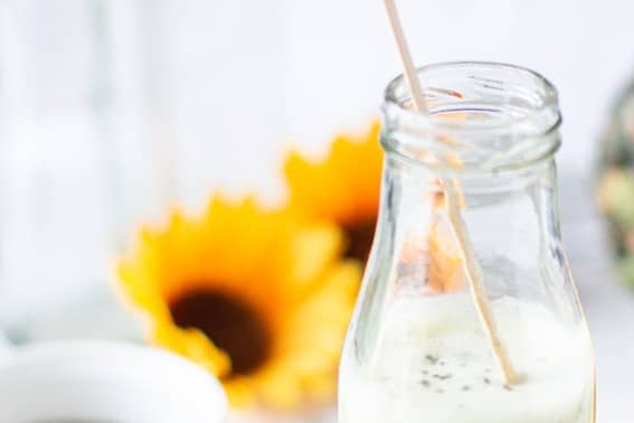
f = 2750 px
<question>The bottle lip seen at 474,118, length end to end? Answer in a sentence.</question>
<answer>The longest measurement of the bottle lip seen at 474,118 is around 4.1 cm.</answer>
<question>Depth to the bottle lip seen at 474,118, please. Answer in a sentence.</question>
<answer>Along the camera's viewing axis, the bottle lip seen at 474,118 is 66.0 cm out.</answer>
